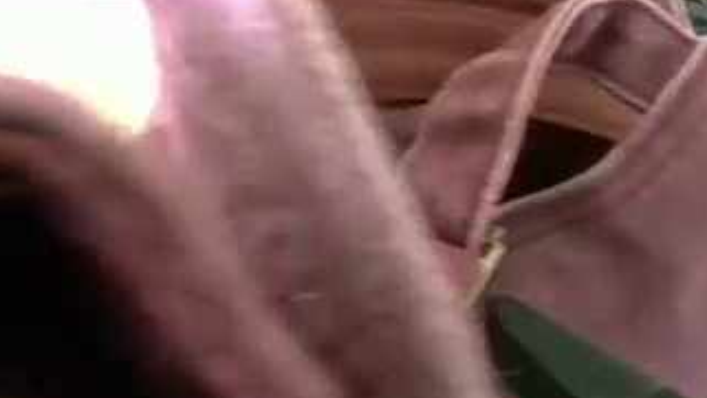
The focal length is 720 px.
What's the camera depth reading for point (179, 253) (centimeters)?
It's roughly 7.4 centimetres from the lens.
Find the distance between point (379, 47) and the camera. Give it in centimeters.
15.2 centimetres from the camera.
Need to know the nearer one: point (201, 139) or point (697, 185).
Going with point (201, 139).
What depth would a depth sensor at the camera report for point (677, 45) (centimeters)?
Roughly 14.0 centimetres.
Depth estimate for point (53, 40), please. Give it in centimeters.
38.5 centimetres from the camera.
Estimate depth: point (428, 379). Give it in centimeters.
Approximately 7.7 centimetres.
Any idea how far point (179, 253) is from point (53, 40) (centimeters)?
Straight line: 35.6 centimetres.
